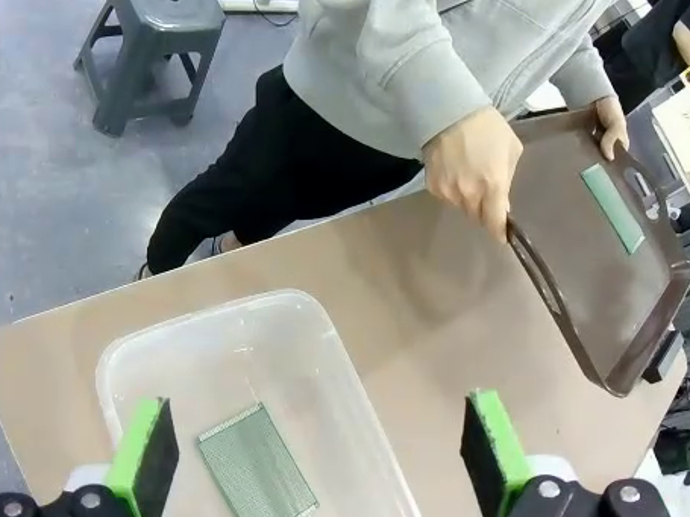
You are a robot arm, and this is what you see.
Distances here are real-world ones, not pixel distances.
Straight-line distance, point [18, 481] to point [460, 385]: 100 centimeters.
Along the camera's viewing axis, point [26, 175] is 129 centimeters out.
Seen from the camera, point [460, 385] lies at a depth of 67 centimeters.
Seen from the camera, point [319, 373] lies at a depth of 49 centimeters.
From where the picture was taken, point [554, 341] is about 81 centimeters away.
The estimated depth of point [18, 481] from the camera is 101 centimeters.
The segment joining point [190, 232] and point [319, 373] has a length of 63 centimeters.
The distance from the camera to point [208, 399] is 49 centimeters.
